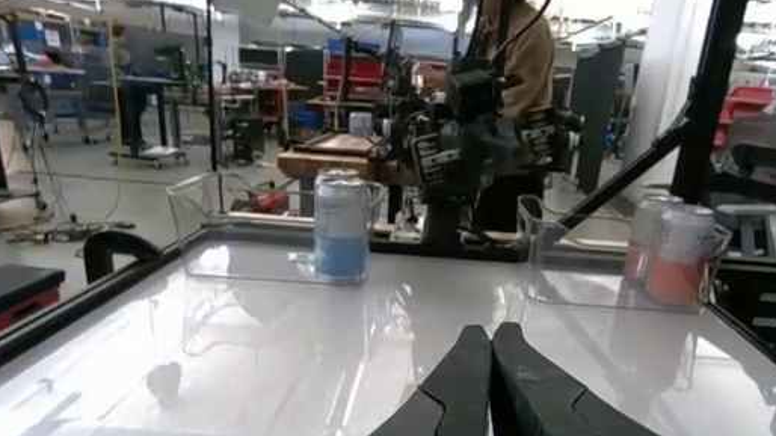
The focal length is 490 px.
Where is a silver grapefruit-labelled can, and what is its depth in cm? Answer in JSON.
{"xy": [687, 242], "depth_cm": 61.0}
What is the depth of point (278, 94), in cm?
445.4
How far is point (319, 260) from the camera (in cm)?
63.7
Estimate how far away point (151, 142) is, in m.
4.495
